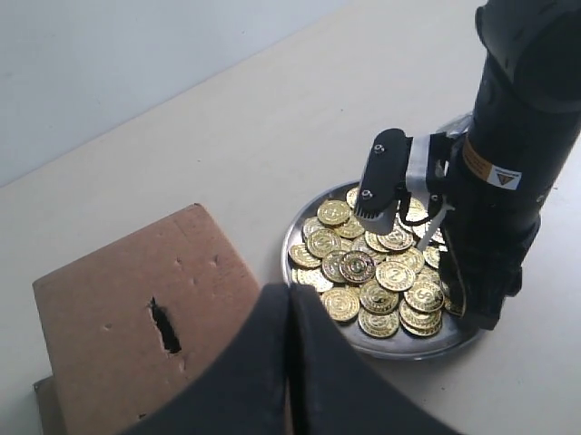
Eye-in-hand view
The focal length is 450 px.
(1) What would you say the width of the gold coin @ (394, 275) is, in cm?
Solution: 3.4 centimetres.
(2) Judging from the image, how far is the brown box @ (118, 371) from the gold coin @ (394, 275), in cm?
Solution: 24.8 centimetres.
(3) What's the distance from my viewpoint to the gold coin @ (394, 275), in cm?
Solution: 41.2 centimetres.
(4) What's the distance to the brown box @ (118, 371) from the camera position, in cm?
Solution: 26.7 centimetres.
